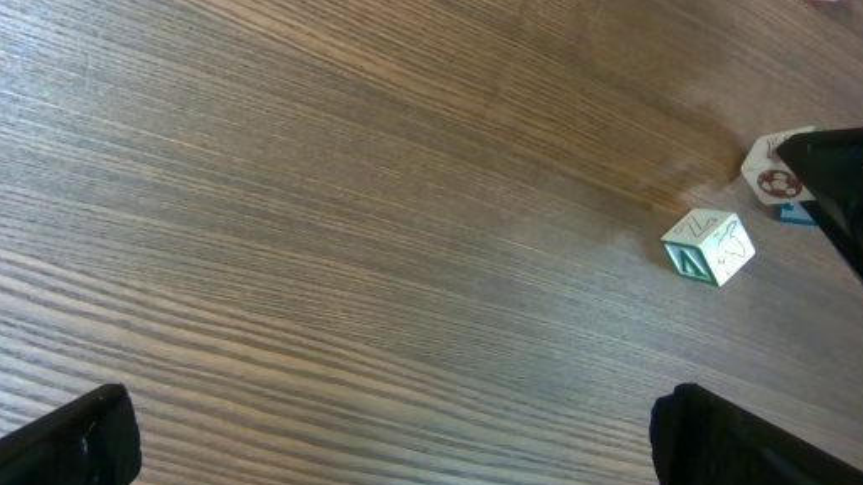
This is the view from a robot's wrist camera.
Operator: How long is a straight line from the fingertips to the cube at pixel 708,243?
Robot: approximately 10.0 inches
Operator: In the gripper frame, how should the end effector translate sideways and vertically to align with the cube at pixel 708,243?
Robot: right: 6.4 inches / down: 2.6 inches
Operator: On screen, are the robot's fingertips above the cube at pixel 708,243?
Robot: no
